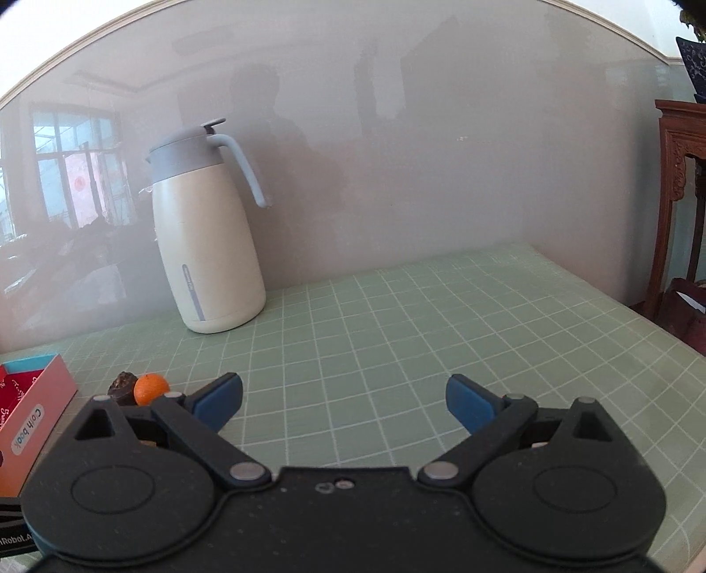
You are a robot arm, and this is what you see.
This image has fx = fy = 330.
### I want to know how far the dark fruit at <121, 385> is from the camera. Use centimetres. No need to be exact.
The camera is separated from the dark fruit at <121, 385> by 28cm.

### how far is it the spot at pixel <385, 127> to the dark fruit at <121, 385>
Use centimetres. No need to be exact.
Going straight from the spot at pixel <385, 127> to the dark fruit at <121, 385> covers 49cm.

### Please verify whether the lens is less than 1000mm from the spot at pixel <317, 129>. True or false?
true

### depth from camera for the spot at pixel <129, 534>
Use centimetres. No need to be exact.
Measured from the camera, the spot at pixel <129, 534> is 3cm away.

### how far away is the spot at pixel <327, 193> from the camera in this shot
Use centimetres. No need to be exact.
From the viewpoint of this photo, the spot at pixel <327, 193> is 48cm away.

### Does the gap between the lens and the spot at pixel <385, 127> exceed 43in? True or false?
false

